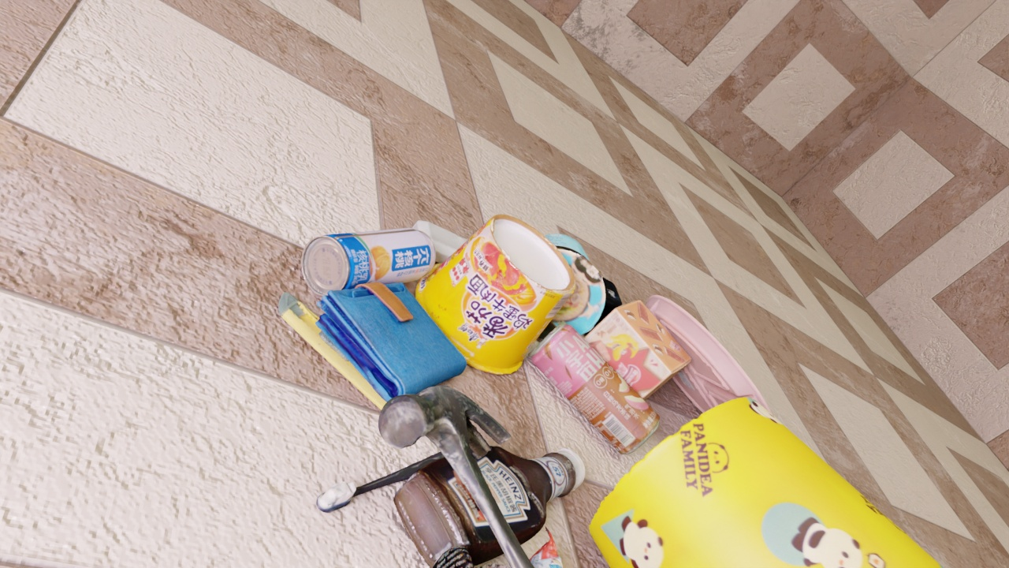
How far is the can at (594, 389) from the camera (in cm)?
76.6
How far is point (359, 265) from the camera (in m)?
0.64
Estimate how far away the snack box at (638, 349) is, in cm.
82.4
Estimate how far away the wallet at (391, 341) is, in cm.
61.1
